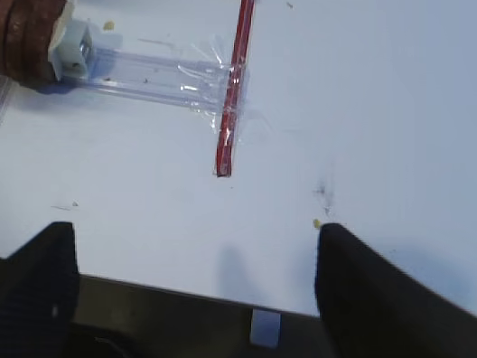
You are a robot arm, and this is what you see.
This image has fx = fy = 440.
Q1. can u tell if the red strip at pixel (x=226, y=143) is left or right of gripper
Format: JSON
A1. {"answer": "right"}

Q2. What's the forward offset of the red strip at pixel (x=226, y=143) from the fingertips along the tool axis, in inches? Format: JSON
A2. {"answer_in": 7.2}

